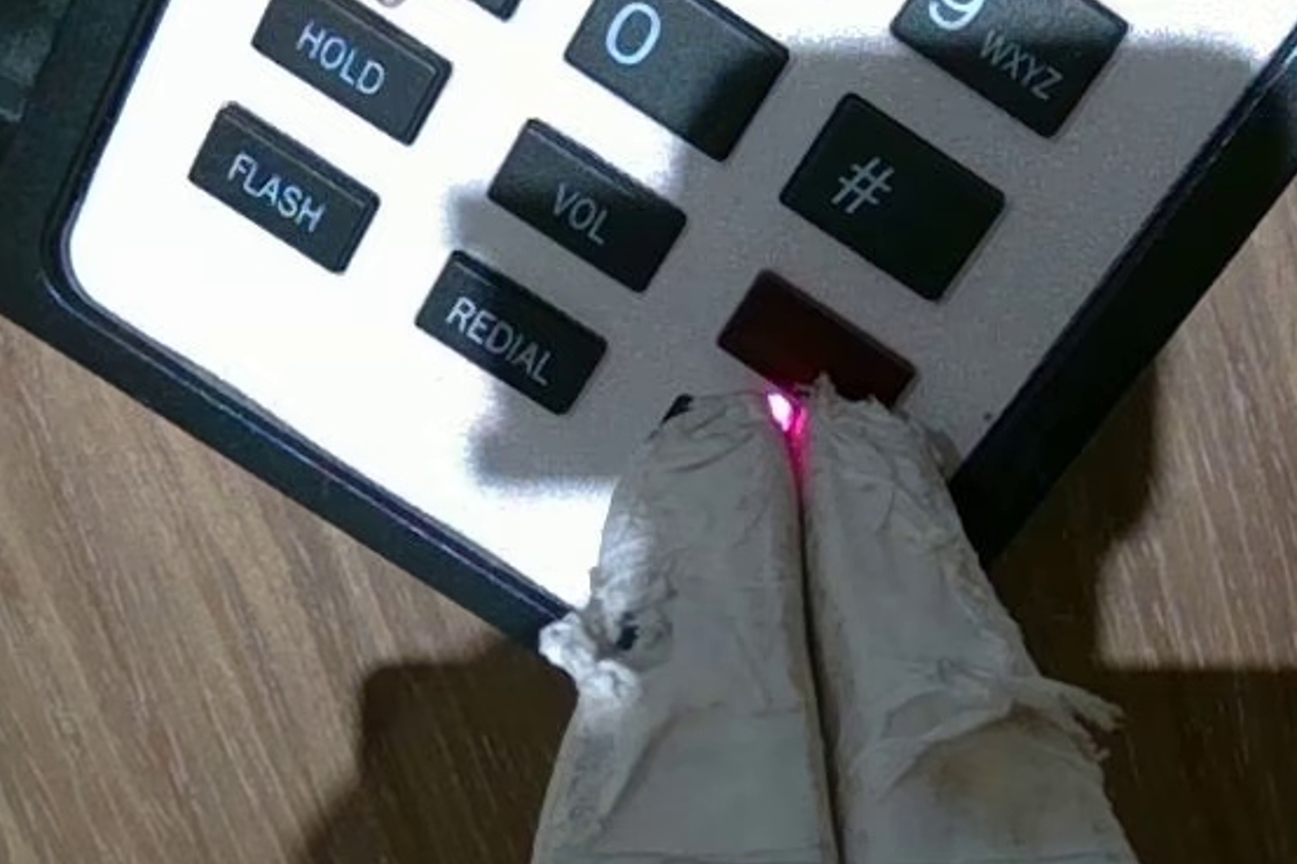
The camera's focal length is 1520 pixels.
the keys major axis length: 1.5 cm
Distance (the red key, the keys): 2.6 cm
